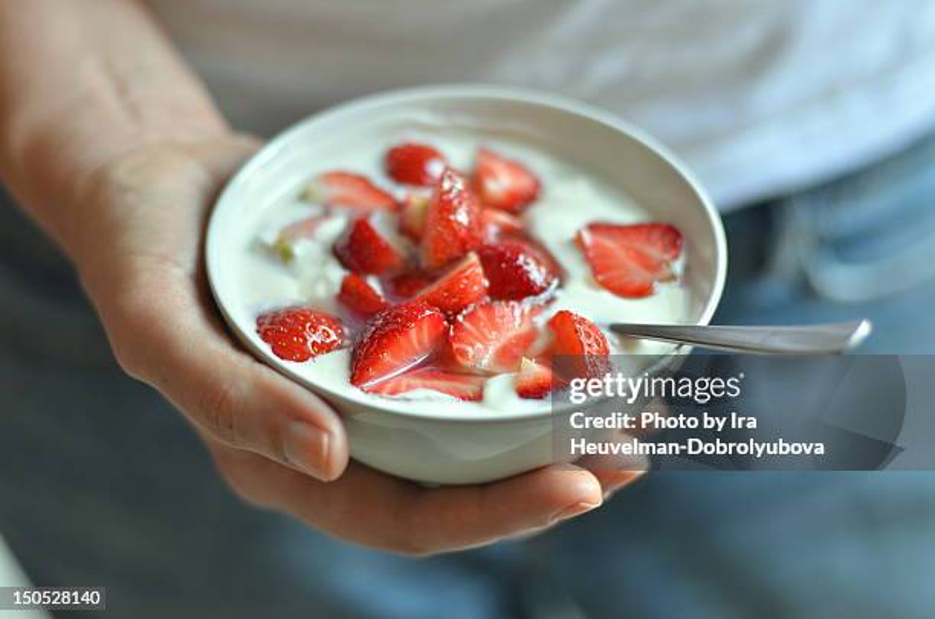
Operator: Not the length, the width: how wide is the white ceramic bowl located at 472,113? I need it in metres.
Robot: 0.136 metres
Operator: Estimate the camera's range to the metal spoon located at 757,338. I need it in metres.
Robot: 0.430 metres
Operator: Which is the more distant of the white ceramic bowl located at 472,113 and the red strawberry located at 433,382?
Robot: The white ceramic bowl
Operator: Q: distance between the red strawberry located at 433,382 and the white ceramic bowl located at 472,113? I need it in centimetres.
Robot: 12.1 centimetres
